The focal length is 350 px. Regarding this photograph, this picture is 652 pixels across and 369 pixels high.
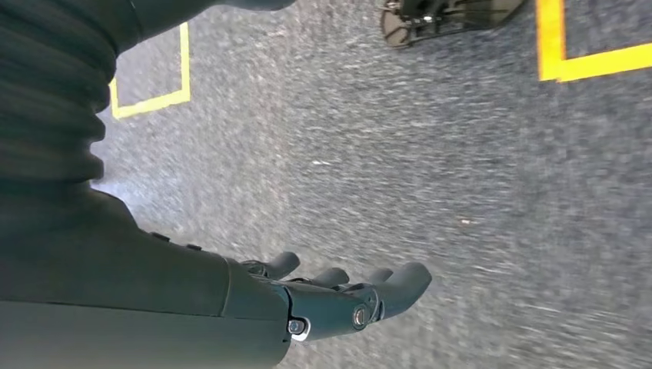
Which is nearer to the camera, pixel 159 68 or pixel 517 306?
pixel 517 306

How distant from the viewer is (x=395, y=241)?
0.827 m

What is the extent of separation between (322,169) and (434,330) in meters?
0.481

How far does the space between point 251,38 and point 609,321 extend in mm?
1111

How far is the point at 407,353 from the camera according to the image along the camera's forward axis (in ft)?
2.713

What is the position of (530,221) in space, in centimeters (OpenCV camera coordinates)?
(39.5, 7.2, 65.7)

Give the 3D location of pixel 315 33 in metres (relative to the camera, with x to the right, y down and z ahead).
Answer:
(-0.027, -0.405, 0.924)

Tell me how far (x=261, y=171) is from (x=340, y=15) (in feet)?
1.644

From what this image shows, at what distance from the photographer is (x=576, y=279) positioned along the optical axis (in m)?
0.620

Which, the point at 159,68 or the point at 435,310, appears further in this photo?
the point at 159,68

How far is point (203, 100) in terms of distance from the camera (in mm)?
1231

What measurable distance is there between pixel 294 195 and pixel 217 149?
383mm

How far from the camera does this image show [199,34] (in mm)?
1217

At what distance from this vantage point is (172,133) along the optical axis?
136.1cm

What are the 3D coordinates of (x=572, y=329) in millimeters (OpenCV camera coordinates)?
(454, 269, 627)

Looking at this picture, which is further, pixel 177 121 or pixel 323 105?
pixel 177 121

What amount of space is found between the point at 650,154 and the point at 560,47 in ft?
0.758

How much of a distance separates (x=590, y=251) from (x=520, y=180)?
16.7 centimetres

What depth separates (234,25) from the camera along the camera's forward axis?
3.617 feet

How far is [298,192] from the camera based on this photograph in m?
0.999

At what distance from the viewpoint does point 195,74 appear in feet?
4.100
